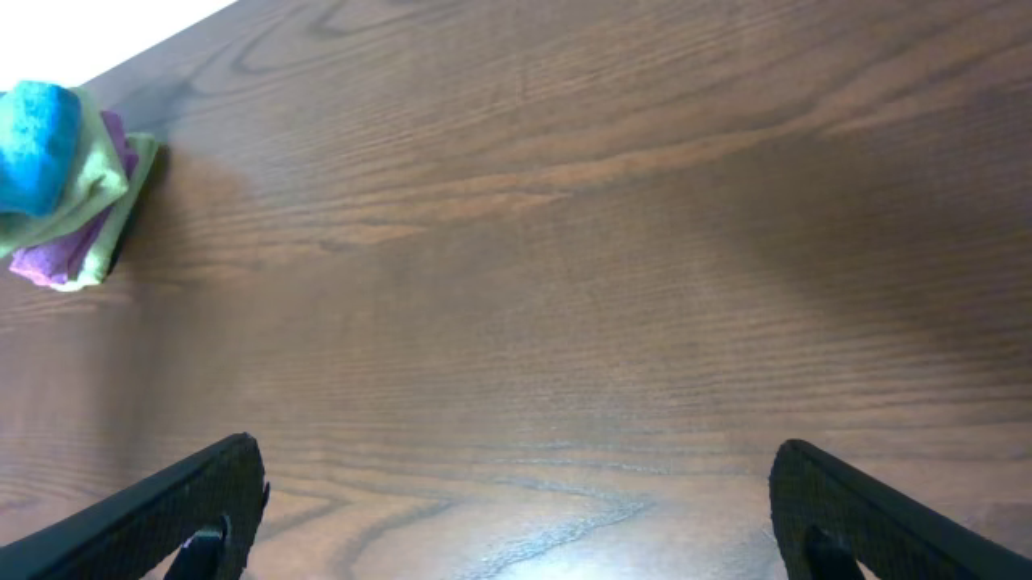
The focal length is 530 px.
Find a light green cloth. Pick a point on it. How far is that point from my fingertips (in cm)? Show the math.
Where the fingertips would meet: at (510, 479), depth ≈ 9.5 cm
Light green cloth: at (145, 145), depth ≈ 55.3 cm
Ahead = object depth - fingertip depth = 55.3 - 9.5 = 45.8 cm
Right of the fingertips ≈ -39.0 cm
Down from the fingertips ≈ -18.7 cm
Straight-line distance = √(ahead² + right² + down²) = √(45.8² + (-39.0)² + (-18.7)²) = 63.0 cm
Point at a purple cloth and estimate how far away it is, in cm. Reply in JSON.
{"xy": [49, 263], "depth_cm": 50.8}
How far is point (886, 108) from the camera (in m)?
0.263
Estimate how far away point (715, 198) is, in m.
0.288
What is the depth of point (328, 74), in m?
0.472
